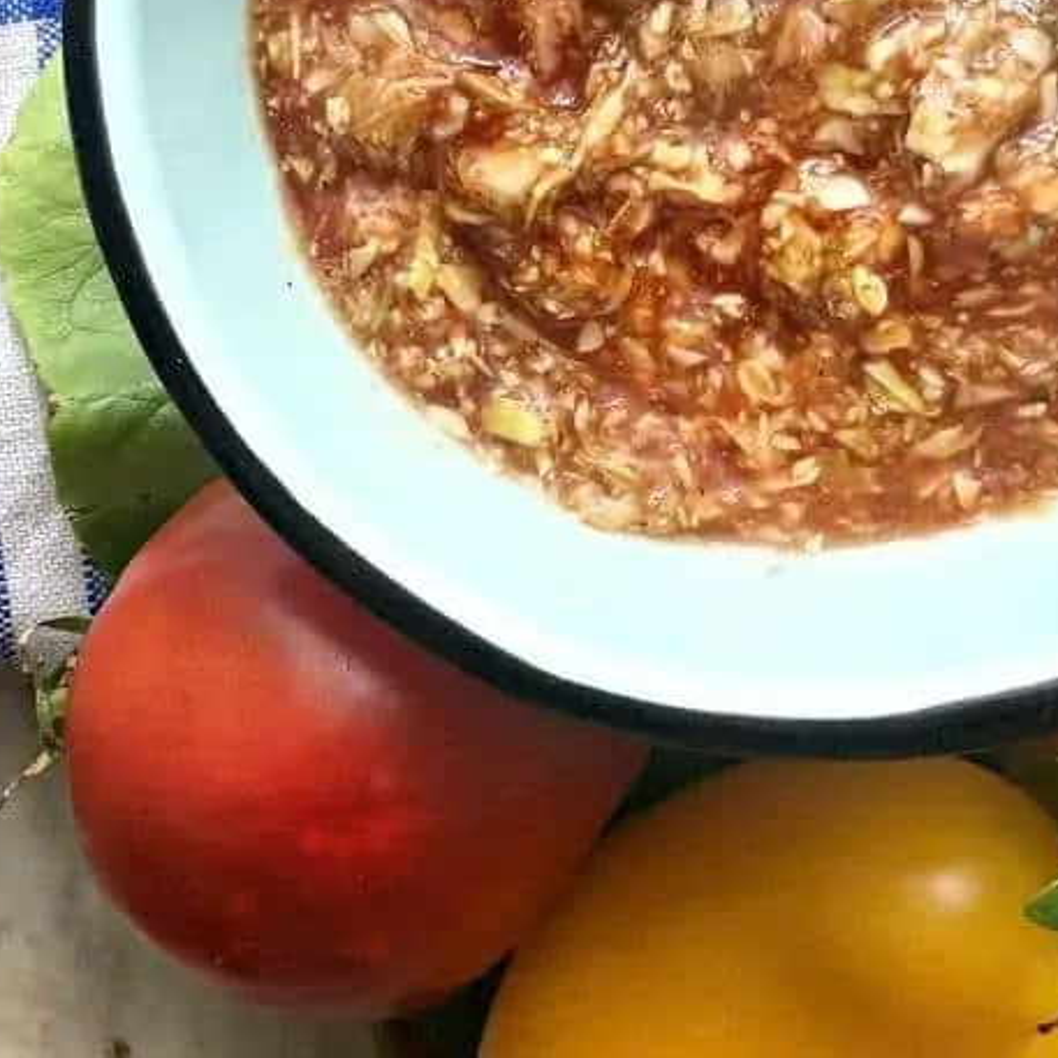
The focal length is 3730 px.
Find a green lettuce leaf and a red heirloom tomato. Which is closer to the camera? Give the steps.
Green lettuce leaf: at (84, 348), depth ≈ 45.1 cm
Red heirloom tomato: at (316, 781), depth ≈ 40.6 cm
Comparison: 40.6 < 45.1
Answer: red heirloom tomato
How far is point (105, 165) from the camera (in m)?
0.384
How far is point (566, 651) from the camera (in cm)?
38.0
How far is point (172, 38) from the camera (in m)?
0.387
